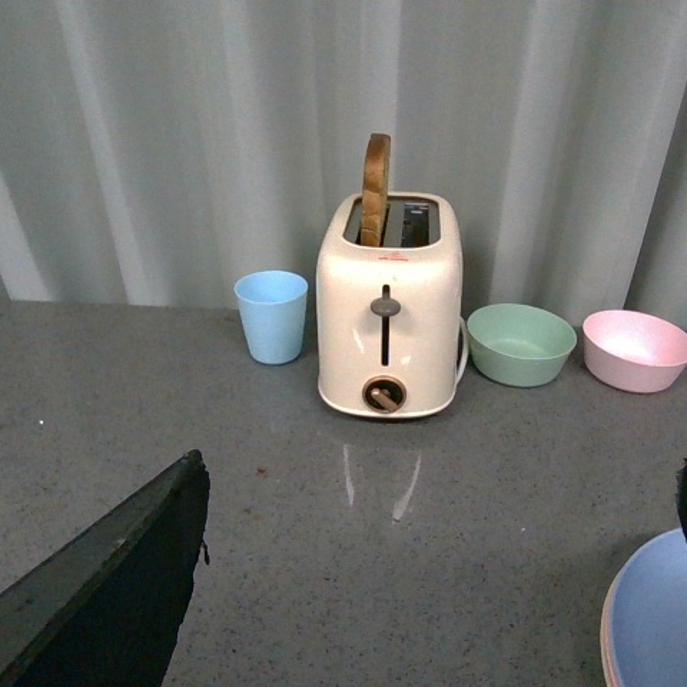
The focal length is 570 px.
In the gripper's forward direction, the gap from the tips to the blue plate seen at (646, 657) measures 13.0 cm.
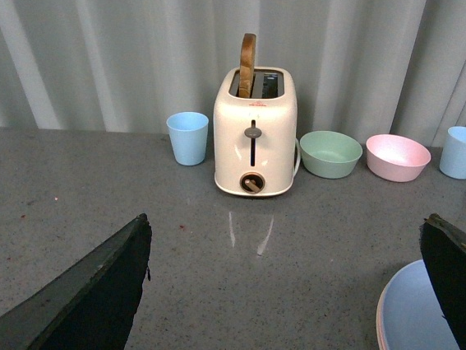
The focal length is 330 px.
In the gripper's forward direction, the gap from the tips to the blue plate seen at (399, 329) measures 13.3 cm.
